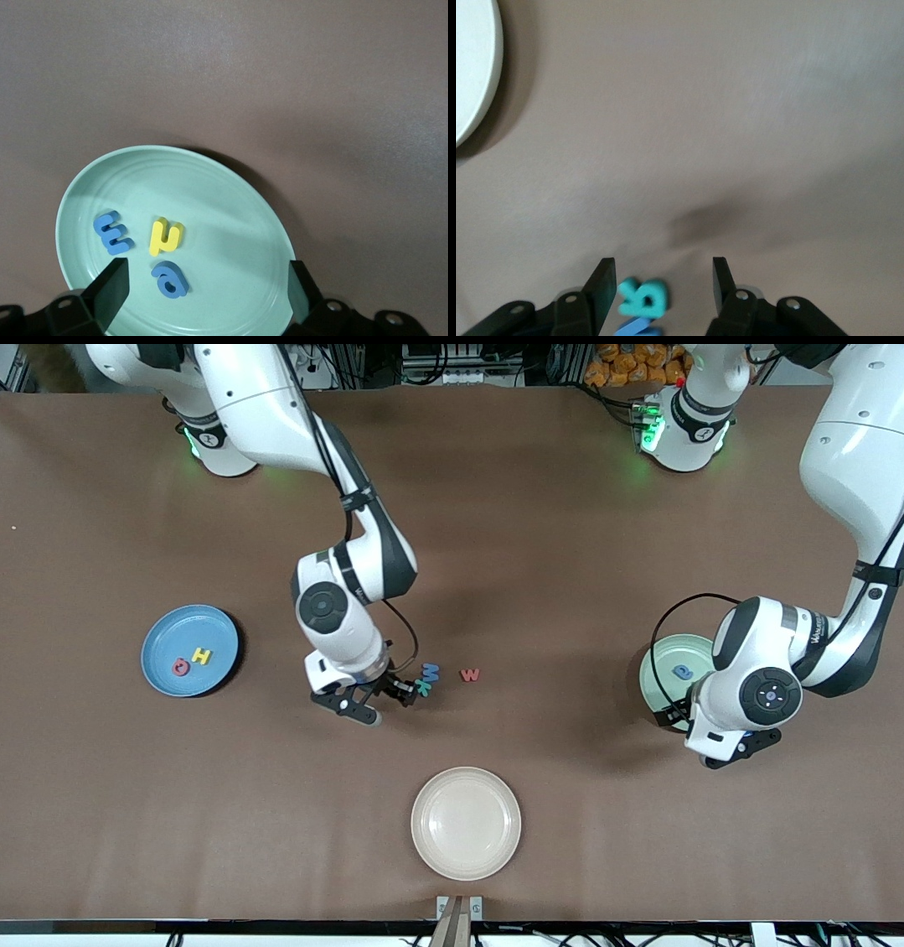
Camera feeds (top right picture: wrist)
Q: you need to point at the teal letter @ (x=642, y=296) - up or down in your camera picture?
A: down
